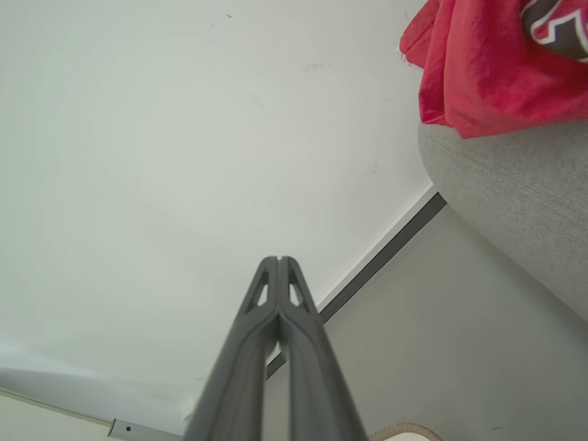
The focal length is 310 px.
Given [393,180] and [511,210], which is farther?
[393,180]

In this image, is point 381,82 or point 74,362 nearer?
point 381,82

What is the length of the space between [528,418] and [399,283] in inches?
14.33

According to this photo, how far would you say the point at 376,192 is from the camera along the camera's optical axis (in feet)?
2.254

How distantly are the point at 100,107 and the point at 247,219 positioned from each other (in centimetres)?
34.6

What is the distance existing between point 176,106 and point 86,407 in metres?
1.008

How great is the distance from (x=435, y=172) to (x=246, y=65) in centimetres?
37.5

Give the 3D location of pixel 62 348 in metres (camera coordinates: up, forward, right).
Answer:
(-0.360, 0.788, -0.655)

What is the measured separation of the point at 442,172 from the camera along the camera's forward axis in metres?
0.354

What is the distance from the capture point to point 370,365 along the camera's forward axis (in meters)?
0.662

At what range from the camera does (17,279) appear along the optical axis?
0.682 meters

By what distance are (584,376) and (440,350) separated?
212 millimetres

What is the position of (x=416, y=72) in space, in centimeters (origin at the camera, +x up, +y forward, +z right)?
(27.2, 58.5, 22.3)

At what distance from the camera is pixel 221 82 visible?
0.559 meters

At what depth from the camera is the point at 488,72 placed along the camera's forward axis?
0.596ft

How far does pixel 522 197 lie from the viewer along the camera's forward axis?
0.776ft

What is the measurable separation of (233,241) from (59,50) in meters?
0.464

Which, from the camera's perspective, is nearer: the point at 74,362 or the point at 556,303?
the point at 556,303

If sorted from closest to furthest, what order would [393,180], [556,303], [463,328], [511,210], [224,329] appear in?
[511,210] < [556,303] < [463,328] < [393,180] < [224,329]

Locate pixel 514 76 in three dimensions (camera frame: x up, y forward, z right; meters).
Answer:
(0.082, 0.181, 0.126)

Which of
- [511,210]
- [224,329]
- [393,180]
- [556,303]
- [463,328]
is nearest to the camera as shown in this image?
[511,210]

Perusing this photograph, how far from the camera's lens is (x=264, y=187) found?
25.65 inches

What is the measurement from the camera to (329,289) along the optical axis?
0.789 meters
